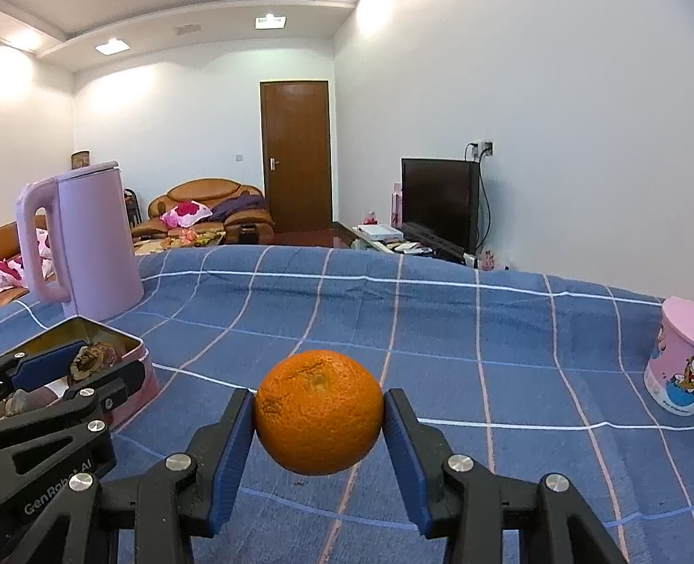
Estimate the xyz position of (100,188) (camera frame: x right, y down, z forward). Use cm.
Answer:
(-31.6, -13.1, 34.6)

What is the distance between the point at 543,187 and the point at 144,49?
4582 millimetres

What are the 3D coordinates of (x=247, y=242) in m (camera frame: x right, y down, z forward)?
(-0.941, -0.382, 3.122)

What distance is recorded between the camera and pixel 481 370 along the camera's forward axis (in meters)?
0.286

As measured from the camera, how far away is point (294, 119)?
3956mm

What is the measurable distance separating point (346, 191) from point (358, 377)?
4.038 meters

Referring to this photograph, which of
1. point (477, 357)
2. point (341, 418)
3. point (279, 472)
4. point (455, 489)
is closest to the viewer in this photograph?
point (455, 489)

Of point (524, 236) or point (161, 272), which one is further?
point (524, 236)

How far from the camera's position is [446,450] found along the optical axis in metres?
0.080

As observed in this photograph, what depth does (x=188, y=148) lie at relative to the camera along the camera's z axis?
3.662 m

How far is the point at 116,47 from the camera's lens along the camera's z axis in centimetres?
266.3

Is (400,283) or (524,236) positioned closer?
(400,283)

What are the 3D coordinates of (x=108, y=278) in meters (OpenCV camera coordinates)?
(-0.321, -0.010, 0.380)

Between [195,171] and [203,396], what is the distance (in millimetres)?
4200

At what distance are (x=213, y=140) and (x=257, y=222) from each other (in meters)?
1.507

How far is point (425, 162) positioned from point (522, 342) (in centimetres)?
167.7

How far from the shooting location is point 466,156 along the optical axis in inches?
64.60

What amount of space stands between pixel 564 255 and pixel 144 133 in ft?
14.531

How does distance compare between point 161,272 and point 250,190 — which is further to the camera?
point 250,190

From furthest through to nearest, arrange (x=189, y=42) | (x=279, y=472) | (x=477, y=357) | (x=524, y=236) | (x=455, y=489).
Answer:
(x=189, y=42), (x=524, y=236), (x=477, y=357), (x=279, y=472), (x=455, y=489)

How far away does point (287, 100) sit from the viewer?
3.855 m

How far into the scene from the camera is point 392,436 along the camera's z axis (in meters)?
0.099

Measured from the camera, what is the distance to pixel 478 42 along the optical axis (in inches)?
51.83
